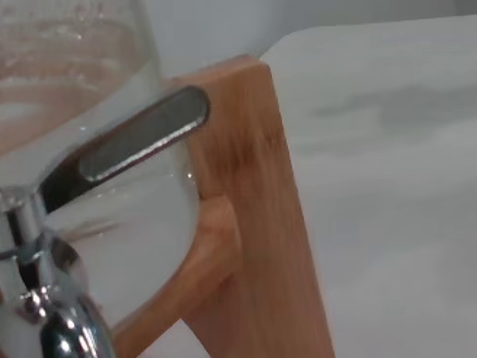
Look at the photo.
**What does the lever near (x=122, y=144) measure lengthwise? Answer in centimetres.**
4.0 centimetres

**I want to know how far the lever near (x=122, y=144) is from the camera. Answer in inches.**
7.3 inches

